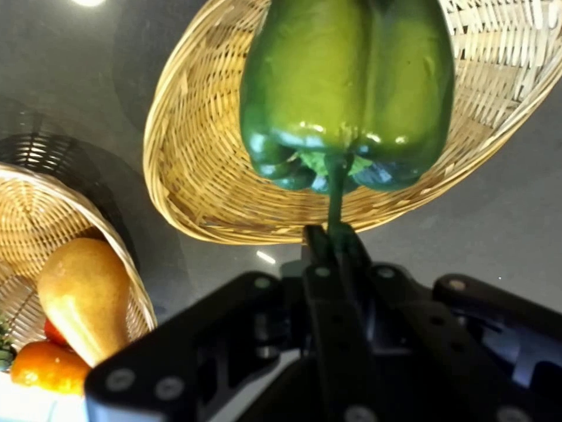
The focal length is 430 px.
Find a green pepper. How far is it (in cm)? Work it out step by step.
Pixel: (349, 78)
Opposite edges: (240, 111), (451, 111)
Size in the image = 451 - 240 = 211 px
Physical size ≈ 7.2 cm
Depth = focal length * physical size / size in the image = 430 * 7.2 / 211 = 14.7 cm
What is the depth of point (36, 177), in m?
0.257
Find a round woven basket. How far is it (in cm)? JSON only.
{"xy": [219, 203], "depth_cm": 29.2}
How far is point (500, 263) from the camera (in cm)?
41.3
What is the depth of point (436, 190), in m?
0.278
